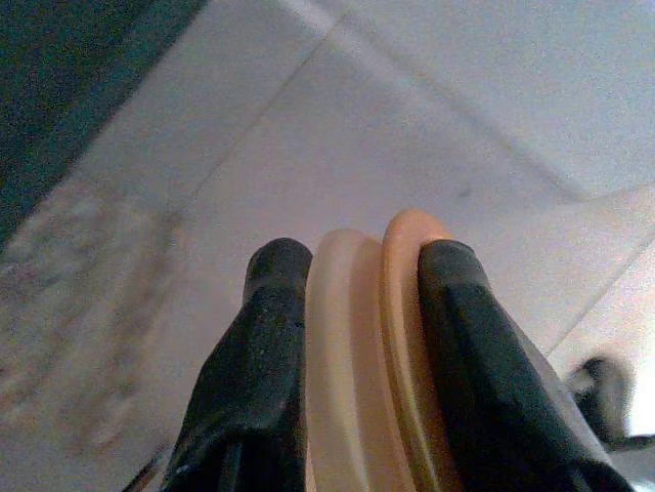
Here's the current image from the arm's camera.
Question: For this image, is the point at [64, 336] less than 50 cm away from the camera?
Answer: no

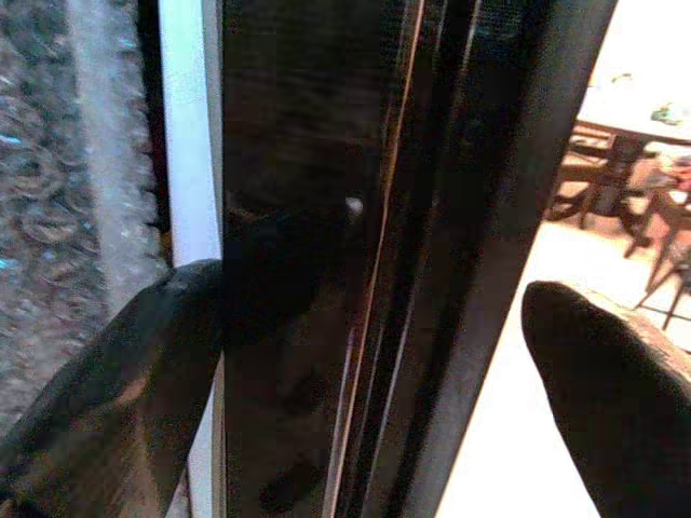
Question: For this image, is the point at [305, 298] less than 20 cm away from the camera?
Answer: yes

